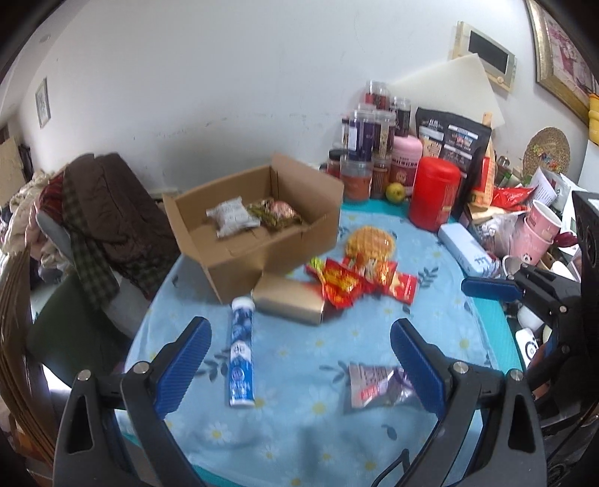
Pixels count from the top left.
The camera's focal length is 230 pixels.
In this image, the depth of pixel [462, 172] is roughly 41.6cm.
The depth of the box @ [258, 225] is 45.1cm.
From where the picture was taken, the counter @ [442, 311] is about 30.0cm away.
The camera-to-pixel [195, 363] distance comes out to 8.7cm.
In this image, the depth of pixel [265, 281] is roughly 31.9cm.
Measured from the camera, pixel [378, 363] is 25.6cm away.
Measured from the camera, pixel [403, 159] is 50.1cm away.
